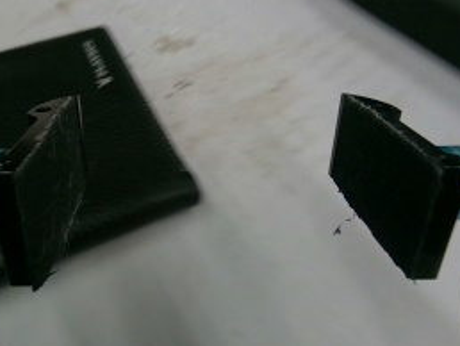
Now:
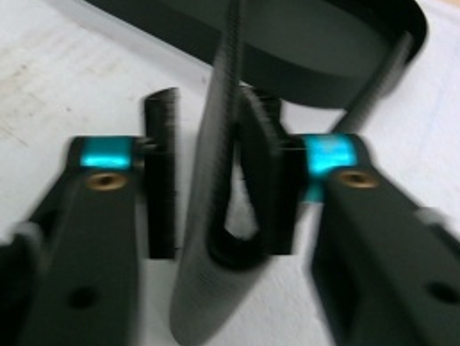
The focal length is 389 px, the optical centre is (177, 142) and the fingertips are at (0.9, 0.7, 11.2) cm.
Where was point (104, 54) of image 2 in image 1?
[385, 80]
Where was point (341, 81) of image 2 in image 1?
out of view
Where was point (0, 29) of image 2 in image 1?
[250, 26]
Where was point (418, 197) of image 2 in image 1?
out of view
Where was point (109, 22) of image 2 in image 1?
[388, 36]
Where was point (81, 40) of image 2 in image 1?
[353, 56]
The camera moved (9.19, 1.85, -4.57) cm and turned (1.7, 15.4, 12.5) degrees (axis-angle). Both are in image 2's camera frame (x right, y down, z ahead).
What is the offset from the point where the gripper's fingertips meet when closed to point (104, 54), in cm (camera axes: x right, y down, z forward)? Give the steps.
In image 1: (385, 80)
Lens distortion: small
Corrected for the turn = (385, 80) rotated by (-1.7, -15.4, -12.5) degrees = (250, 68)
Shift in x = 250 - 104 = 146 px
Pixels from centre = 250 - 177 = 73 px
Depth = (focal length * move right - pixels from centre * move ahead) / shift = (389 * 9.19 - 73 * (-4.57)) / 146 = (3574.91 - (-333.61)) / 146 = 3908.52 / 146 = 26.8 cm
Right of the camera = (x - centre x) * depth / focal length = (104 - 177) * 26.8 / 389 = -5.0 cm
Down from the camera = (y - centre y) * depth / focal length = (54 - 142) * 26.8 / 389 = -6.1 cm
From the fingertips = (right, down, depth) - fingertips = (-5.0, -6.1, 26.8) - (0.9, 0.7, 11.2) = (-5.9, -6.8, 15.6) cm
Between the fingers? no
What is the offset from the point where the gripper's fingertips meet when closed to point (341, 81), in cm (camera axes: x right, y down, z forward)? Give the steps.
In image 1: out of view, so can't triangulate
Depth by eye: about 22.9 cm
Right of the camera = (x - centre x) * depth / focal length = (341 - 177) * 22.9 / 389 = 9.7 cm
Down from the camera = (y - centre y) * depth / focal length = (81 - 142) * 22.9 / 389 = -3.6 cm
From the fingertips = (right, down, depth) - fingertips = (9.7, -3.6, 22.9) - (0.9, 0.7, 11.2) = (8.8, -4.3, 11.7) cm
Between the fingers? no
